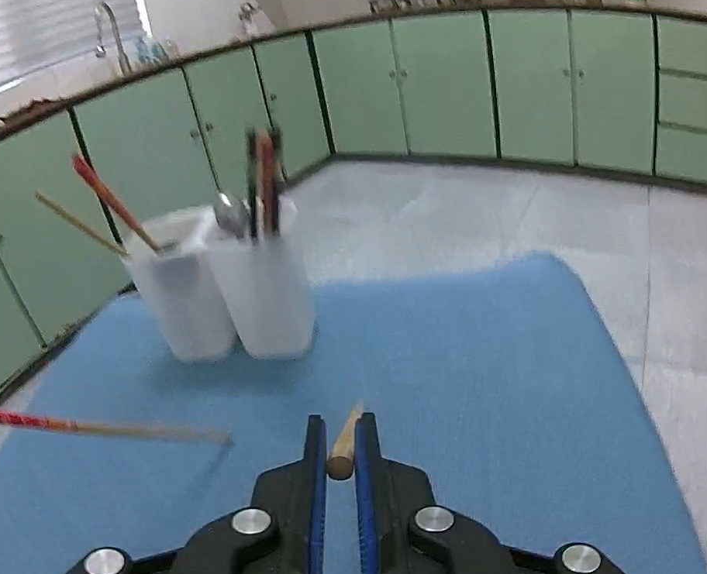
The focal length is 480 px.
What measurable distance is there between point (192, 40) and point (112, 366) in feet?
7.911

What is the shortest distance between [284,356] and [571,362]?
246 millimetres

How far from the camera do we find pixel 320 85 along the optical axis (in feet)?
7.935

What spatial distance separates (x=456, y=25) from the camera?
1.872 metres

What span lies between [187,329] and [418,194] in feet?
5.744

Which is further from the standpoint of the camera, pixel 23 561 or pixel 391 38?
pixel 391 38

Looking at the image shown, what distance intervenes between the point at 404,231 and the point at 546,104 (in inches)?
35.53

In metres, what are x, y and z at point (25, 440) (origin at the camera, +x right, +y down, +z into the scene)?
(-0.323, 0.148, 0.369)

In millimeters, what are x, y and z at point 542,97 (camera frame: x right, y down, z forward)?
(833, -840, 1866)

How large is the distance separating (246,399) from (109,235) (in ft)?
4.678

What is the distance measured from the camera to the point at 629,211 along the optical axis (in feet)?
5.353

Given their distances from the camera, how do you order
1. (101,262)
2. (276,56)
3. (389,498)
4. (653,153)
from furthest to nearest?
(276,56), (653,153), (101,262), (389,498)

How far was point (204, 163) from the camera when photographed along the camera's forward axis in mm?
1829

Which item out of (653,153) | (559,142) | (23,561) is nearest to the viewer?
(23,561)

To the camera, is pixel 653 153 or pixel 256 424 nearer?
pixel 256 424

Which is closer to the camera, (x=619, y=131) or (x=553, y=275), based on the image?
(x=553, y=275)

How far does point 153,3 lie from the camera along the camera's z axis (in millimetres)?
2001

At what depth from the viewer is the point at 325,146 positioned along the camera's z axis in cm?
255.9

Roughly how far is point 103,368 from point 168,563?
446 millimetres

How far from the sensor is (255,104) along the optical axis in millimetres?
2035

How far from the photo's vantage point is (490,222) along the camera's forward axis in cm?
170.9

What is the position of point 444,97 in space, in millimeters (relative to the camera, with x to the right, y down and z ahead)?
(437, -903, 2120)

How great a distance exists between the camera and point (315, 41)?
7.468ft
